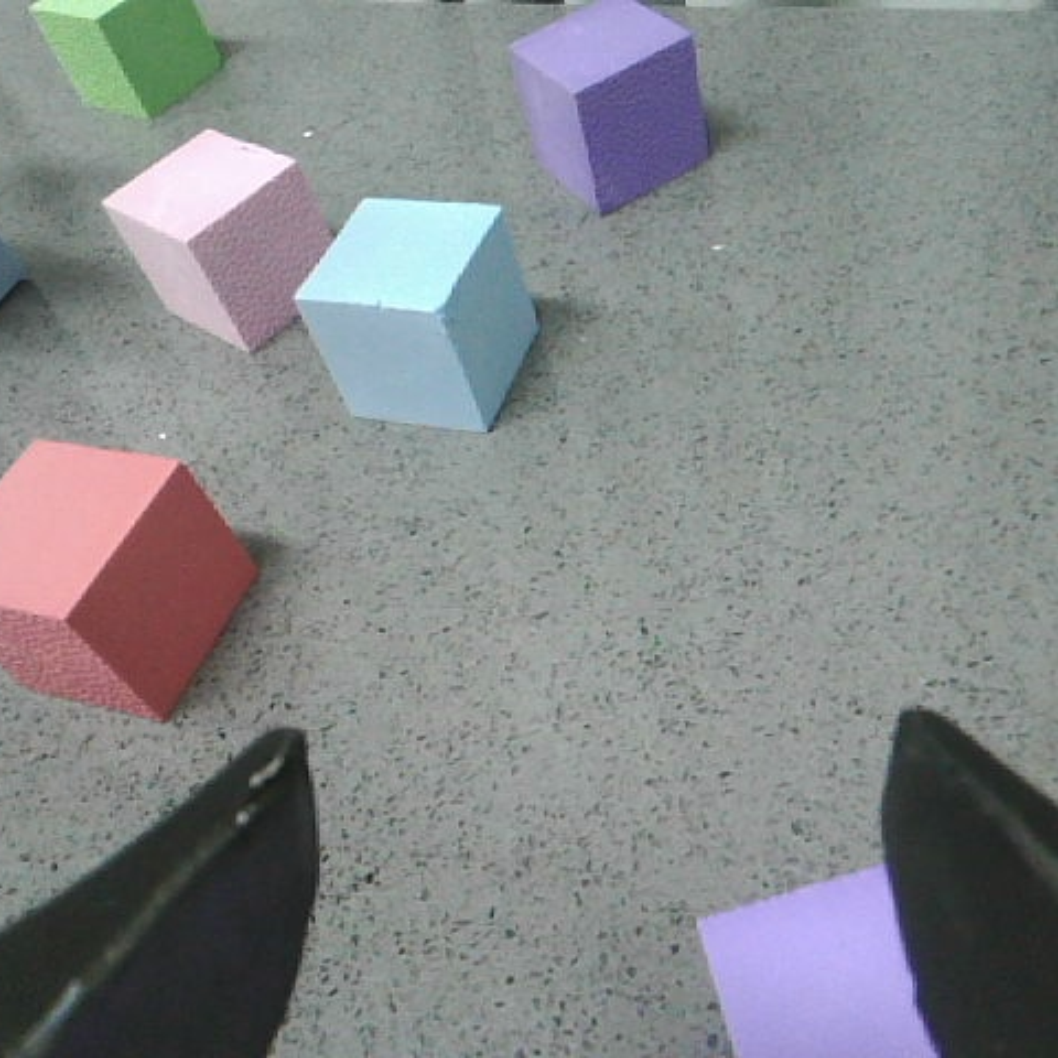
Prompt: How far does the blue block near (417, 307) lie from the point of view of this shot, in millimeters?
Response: ~369 mm

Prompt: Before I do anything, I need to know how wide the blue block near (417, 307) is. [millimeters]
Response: ~95 mm

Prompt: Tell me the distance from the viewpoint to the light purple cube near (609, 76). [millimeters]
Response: ~446 mm

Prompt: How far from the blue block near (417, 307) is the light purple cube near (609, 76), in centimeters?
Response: ~14.9 cm

